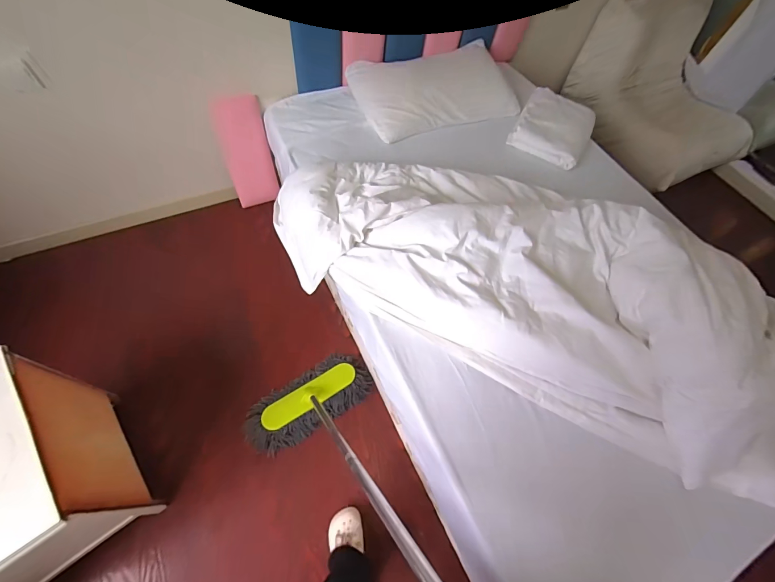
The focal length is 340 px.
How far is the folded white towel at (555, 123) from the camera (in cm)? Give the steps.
Endpoints: (520, 112), (588, 144)
Physical span ≈ 32.1 cm
Apparent span = √((588 − 520)² + (144 − 112)²) = 75 px
Distance from the camera = focal length × physical span ÷ apparent span = 340 × 32.1 ÷ 75 = 145.5 cm
